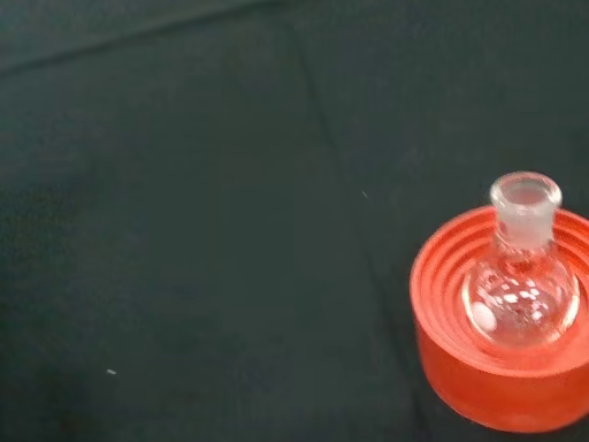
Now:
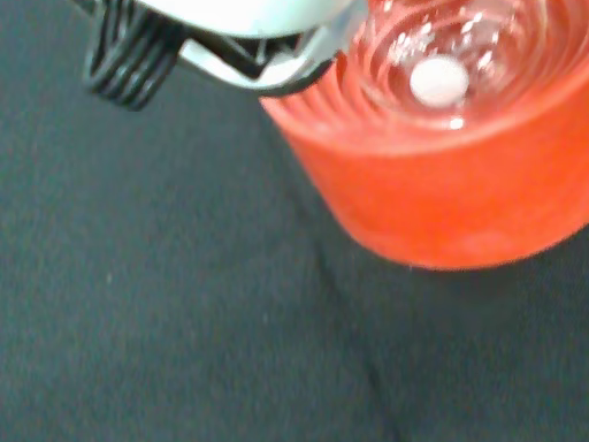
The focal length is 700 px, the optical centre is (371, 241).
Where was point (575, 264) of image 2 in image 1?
[569, 440]
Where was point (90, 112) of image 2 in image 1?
[265, 270]
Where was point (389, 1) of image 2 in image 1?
[490, 277]
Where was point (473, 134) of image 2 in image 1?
[534, 373]
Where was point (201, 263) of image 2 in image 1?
[341, 392]
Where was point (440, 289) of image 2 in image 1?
[489, 440]
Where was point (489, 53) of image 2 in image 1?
[541, 316]
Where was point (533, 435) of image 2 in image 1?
out of view
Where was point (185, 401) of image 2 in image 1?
out of view
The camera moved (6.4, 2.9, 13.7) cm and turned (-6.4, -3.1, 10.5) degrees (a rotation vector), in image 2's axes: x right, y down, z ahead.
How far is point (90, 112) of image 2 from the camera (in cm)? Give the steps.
In image 1: (265, 270)
Lens distortion: small
Without the rotation = (265, 270) rotated by (6.4, 3.1, -10.5) degrees = (303, 207)
Parallax in x = 303 − 90 = 213 px
Pixels from centre = 303 − 371 = -68 px
Depth = (focal length × move right − pixels from centre × move ahead) ÷ parallax = (700 × 6.4 − (-68) × 13.7) ÷ 213 = (4480 − (-931.6)) ÷ 213 = 5411.6 ÷ 213 = 25.4 cm
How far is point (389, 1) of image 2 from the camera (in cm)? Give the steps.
In image 1: (490, 277)
Lens distortion: small
Without the rotation = (490, 277) rotated by (6.4, 3.1, -10.5) degrees = (527, 173)
Parallax in y = 173 − 1 = 172 px
Pixels from centre = 173 − 241 = -68 px
Depth = (focal length × move down − pixels from centre × move ahead) ÷ parallax = (700 × 2.9 − (-68) × 13.7) ÷ 172 = (2030 − (-931.6)) ÷ 172 = 2961.6 ÷ 172 = 17.2 cm
